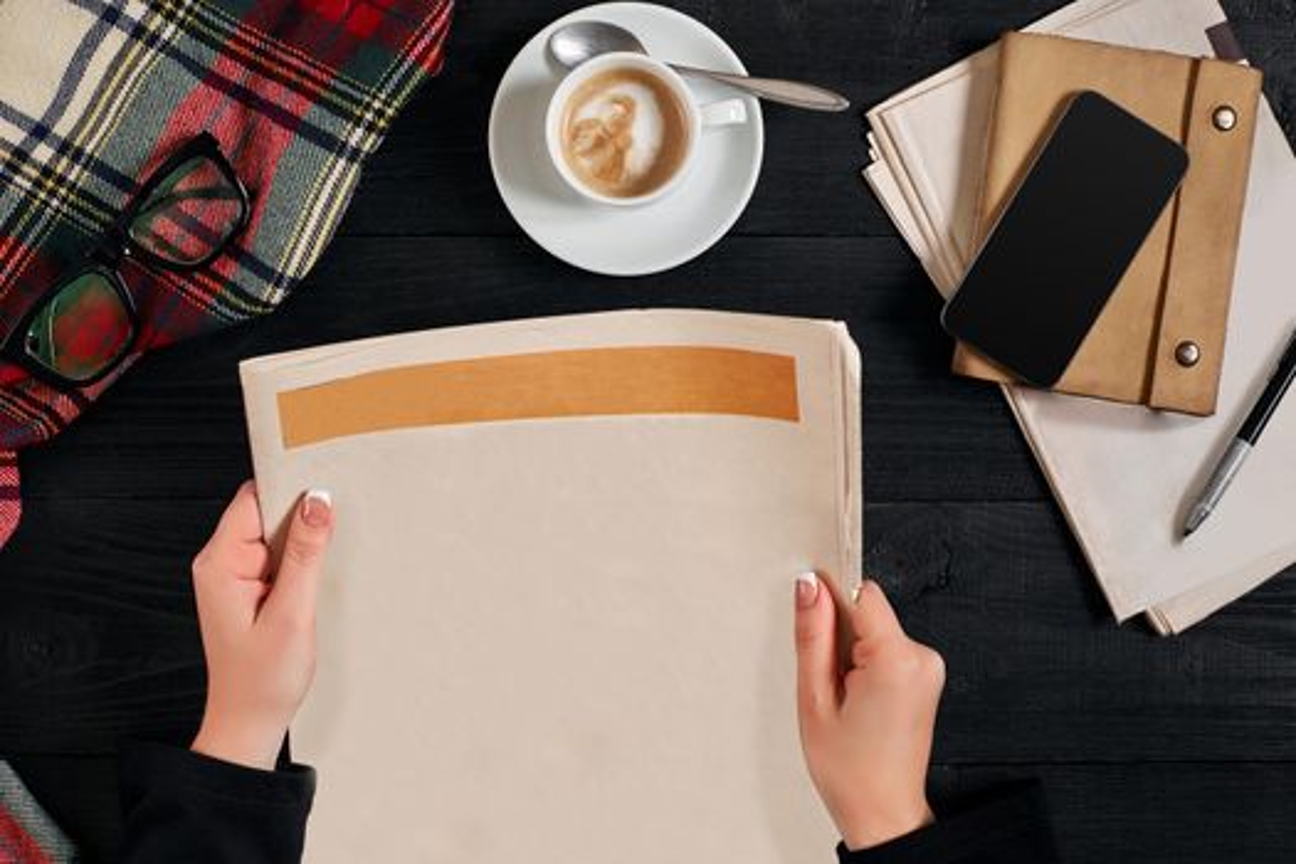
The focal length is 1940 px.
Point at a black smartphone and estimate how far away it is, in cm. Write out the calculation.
Position in the image: (1065, 238)
Edge pixels: (993, 359), (1139, 119)
Span in the image = sqrt((1139 - 993)**2 + (359 - 119)**2) = 281 px
Physical span ~ 13.4 cm
Depth = focal length * physical span / span in the image = 1940 * 13.4 / 281 = 92.5 cm
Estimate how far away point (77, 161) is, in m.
0.909
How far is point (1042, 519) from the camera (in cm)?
95.8
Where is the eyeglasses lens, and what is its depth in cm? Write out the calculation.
Position in the image: (80, 329)
Edge pixels: (45, 366), (117, 292)
Span in the image = sqrt((117 - 45)**2 + (366 - 292)**2) = 103 px
Physical span ~ 4.9 cm
Depth = focal length * physical span / span in the image = 1940 * 4.9 / 103 = 92.3 cm
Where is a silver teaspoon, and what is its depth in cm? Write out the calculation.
Position in the image: (623, 40)
Edge pixels: (551, 35), (850, 104)
Span in the image = sqrt((850 - 551)**2 + (104 - 35)**2) = 307 px
Physical span ~ 14.6 cm
Depth = focal length * physical span / span in the image = 1940 * 14.6 / 307 = 92.3 cm
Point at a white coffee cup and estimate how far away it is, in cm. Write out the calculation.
Position in the image: (680, 92)
Edge pixels: (546, 132), (746, 112)
Span in the image = sqrt((746 - 546)**2 + (132 - 112)**2) = 201 px
Physical span ~ 9.4 cm
Depth = focal length * physical span / span in the image = 1940 * 9.4 / 201 = 90.7 cm
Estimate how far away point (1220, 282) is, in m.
0.924
